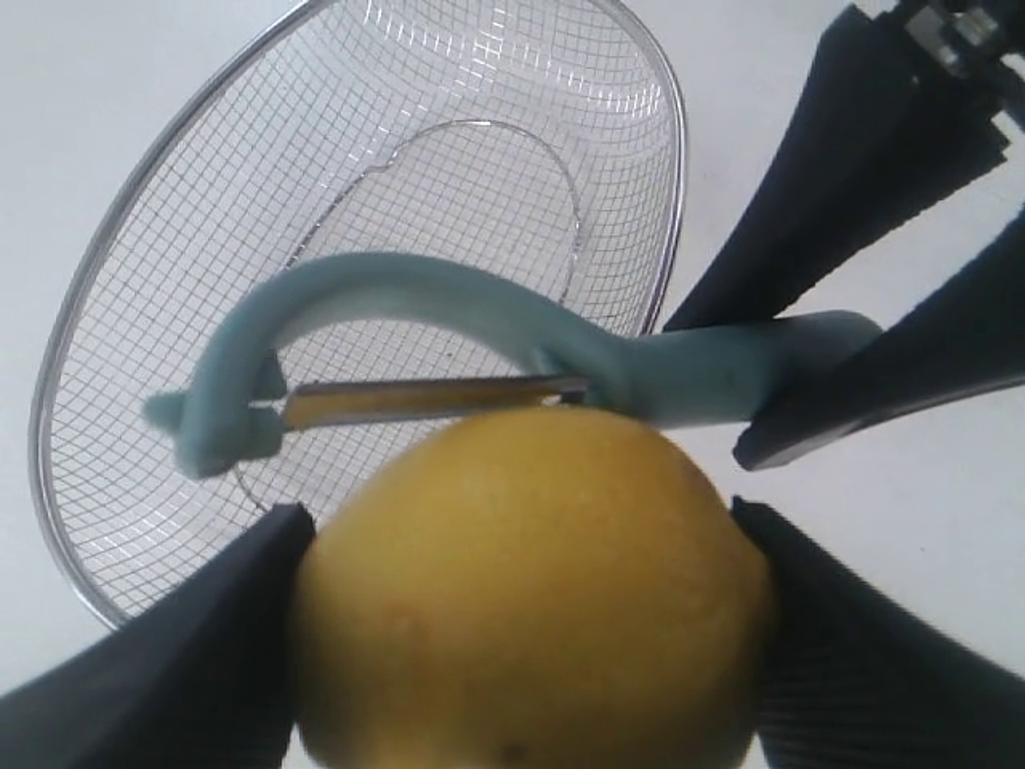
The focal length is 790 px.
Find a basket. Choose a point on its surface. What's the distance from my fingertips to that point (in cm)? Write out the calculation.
Where the fingertips would meet: pixel (521, 559), depth ~ 12.0 cm
Basket: pixel (482, 96), depth ~ 37.6 cm
Ahead = object depth - fingertip depth = 37.6 - 12.0 = 25.6 cm
Right of the fingertips ~ -1.5 cm
Down from the fingertips ~ -15.2 cm
Total distance = sqrt(ahead**2 + right**2 + down**2) = sqrt(25.6**2 + (-1.5)**2 + (-15.2)**2) = 29.8 cm
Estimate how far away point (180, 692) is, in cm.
7.6
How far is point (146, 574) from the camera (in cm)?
29.2
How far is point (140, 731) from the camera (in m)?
0.069
